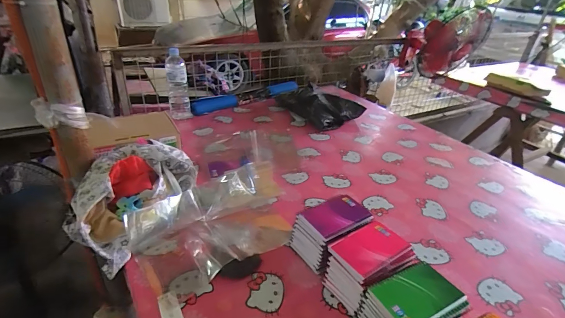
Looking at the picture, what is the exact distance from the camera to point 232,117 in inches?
51.54

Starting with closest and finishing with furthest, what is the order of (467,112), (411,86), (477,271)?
(477,271), (411,86), (467,112)

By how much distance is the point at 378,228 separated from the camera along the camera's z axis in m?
0.60

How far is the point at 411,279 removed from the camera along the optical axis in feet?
1.65

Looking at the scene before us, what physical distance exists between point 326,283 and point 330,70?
58.10 inches

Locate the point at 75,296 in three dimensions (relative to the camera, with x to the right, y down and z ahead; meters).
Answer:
(-0.937, 0.622, 1.412)

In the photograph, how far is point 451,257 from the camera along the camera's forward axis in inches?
27.08

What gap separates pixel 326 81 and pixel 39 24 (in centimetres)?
153.2

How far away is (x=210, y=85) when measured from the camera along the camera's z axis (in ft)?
5.47

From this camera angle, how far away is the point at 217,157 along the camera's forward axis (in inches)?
39.94

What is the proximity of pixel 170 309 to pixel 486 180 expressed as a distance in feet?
3.16

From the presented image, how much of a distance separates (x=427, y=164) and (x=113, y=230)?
3.079ft

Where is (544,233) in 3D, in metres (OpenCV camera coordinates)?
(0.659, 0.188, 0.784)

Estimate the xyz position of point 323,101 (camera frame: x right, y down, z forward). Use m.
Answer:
(0.166, -0.235, 1.268)

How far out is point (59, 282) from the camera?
1.41 metres

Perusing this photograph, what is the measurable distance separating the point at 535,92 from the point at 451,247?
1.61 meters

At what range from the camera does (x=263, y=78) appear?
63.09 inches

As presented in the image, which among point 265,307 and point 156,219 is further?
point 156,219

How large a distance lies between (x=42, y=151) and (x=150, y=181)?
0.87 metres

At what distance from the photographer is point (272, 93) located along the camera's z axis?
1.52 meters

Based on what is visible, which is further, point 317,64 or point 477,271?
point 317,64

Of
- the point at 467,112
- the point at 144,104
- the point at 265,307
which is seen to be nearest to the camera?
the point at 265,307

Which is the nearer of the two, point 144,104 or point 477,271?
point 477,271
